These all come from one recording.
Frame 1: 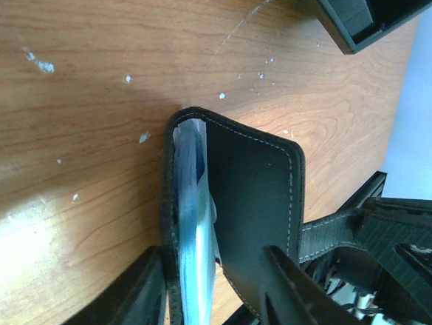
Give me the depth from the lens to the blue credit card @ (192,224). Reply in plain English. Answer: The blue credit card @ (192,224) sits 11.6 cm from the camera.
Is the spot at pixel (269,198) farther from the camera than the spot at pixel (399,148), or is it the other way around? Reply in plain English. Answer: In this photo, of the spot at pixel (269,198) and the spot at pixel (399,148), the more distant one is the spot at pixel (399,148).
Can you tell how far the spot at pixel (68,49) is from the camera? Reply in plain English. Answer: The camera is separated from the spot at pixel (68,49) by 9.8 cm.
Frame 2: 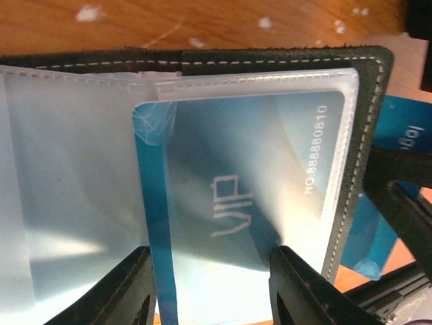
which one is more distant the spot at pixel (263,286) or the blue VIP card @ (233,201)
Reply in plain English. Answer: Comparing the blue VIP card @ (233,201) and the spot at pixel (263,286), the more distant object is the spot at pixel (263,286).
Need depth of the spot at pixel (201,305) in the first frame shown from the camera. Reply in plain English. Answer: The depth of the spot at pixel (201,305) in the first frame shown is 11.5 cm.
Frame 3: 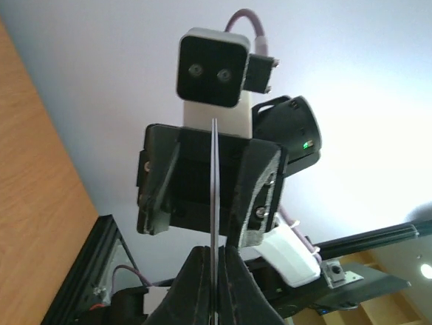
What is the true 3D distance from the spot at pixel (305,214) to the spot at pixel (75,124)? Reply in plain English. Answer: The 3D distance between the spot at pixel (305,214) and the spot at pixel (75,124) comes to 65.7 cm.
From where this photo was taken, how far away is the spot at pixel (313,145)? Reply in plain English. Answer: The distance from the camera to the spot at pixel (313,145) is 26.3 cm.
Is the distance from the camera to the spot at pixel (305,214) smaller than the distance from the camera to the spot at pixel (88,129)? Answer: no
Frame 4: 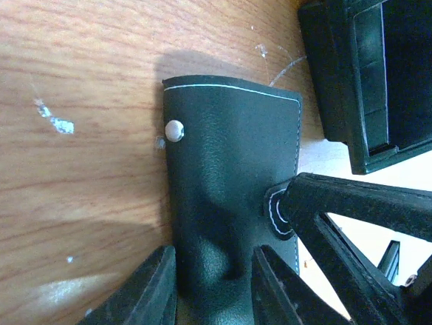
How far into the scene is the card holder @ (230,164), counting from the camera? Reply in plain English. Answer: The estimated depth of the card holder @ (230,164) from the camera is 9.8 cm.
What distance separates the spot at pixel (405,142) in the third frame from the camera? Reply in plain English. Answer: Looking through the camera, the spot at pixel (405,142) in the third frame is about 75.1 cm away.
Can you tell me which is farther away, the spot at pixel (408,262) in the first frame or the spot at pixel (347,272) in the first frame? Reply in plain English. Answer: From the camera's viewpoint, the farther of the spot at pixel (408,262) in the first frame and the spot at pixel (347,272) in the first frame is the spot at pixel (347,272) in the first frame.
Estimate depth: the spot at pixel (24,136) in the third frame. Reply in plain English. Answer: The spot at pixel (24,136) in the third frame appears at a camera distance of 52.7 cm.
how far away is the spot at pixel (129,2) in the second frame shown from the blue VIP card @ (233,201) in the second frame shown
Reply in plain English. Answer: The Euclidean distance from the blue VIP card @ (233,201) in the second frame shown to the spot at pixel (129,2) in the second frame shown measures 6.0 cm.
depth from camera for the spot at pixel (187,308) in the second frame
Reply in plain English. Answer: From the look of it, the spot at pixel (187,308) in the second frame is 10.1 cm from the camera.
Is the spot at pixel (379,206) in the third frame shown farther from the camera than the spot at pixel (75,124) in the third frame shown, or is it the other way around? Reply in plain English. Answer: Between the spot at pixel (75,124) in the third frame shown and the spot at pixel (379,206) in the third frame shown, the one that lies farther from the camera is the spot at pixel (379,206) in the third frame shown.
